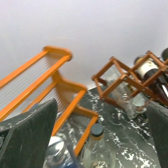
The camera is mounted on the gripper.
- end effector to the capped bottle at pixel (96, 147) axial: 3 centimeters.
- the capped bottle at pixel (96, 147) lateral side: Left.
